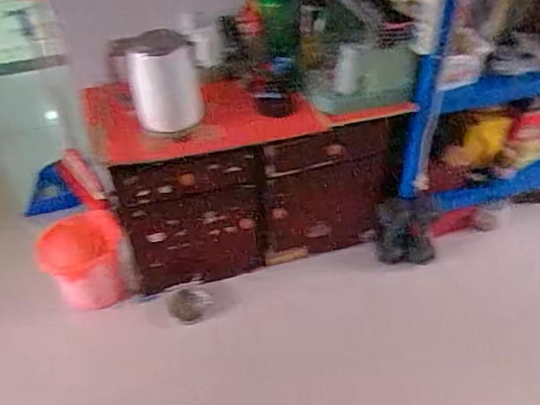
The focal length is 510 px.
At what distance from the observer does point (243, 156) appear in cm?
135.9

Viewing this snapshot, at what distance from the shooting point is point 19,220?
189.0cm

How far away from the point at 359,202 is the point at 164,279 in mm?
654

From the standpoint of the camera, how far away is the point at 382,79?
1.38 meters

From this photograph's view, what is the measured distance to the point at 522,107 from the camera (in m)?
1.59

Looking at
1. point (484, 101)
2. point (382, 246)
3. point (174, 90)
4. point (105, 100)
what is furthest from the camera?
point (382, 246)

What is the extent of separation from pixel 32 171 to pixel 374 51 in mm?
1284

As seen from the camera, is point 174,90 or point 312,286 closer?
point 174,90

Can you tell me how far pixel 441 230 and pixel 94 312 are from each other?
1.15m

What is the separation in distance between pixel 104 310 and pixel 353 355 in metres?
0.84

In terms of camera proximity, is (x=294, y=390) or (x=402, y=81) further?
(x=294, y=390)

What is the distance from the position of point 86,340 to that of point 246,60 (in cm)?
94.2

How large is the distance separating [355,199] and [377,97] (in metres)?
0.37

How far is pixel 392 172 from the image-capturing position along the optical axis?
1.59 meters

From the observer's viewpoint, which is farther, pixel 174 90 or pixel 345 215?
pixel 345 215

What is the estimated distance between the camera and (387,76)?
137.1 centimetres

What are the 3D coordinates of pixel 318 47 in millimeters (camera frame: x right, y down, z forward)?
(130, -420, 1391)

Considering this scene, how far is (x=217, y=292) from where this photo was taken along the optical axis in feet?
5.28

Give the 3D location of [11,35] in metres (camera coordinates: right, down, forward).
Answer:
(-1.028, -0.663, 2.057)

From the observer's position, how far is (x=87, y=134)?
4.970 ft

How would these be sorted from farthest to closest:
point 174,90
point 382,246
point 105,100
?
point 382,246 → point 105,100 → point 174,90

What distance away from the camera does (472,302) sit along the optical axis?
5.831 feet

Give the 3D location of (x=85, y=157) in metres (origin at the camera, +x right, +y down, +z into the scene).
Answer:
(-0.624, -0.153, 1.741)
